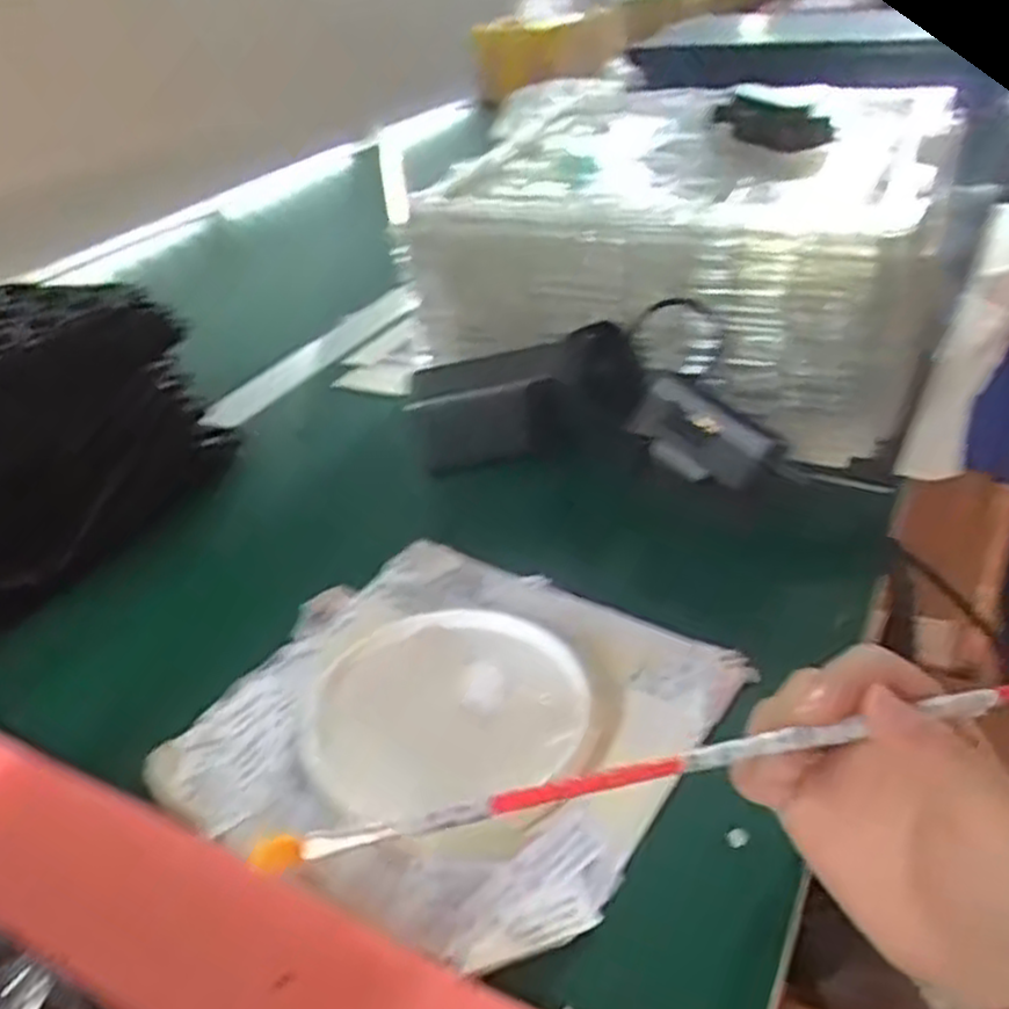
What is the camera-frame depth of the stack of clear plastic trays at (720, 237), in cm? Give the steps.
Edge pixels: (405, 272), (940, 272)
Real size parallel to the image plane: about 40.7 cm
Apparent size = 940 - 405 = 535 px
Focal length: about 890 px
Distance = focal length * real size / apparent size = 890 * 40.7 / 535 = 67.7 cm
